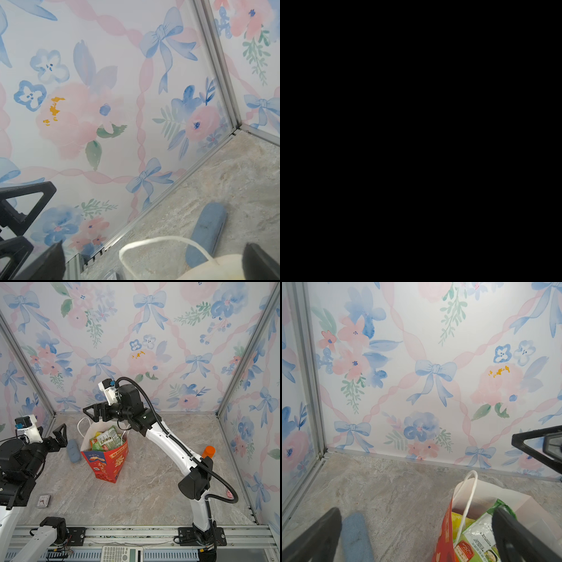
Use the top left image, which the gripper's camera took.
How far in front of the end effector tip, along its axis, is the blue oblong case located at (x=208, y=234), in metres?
About 0.250 metres along the axis.
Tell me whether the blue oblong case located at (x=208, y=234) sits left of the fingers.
No
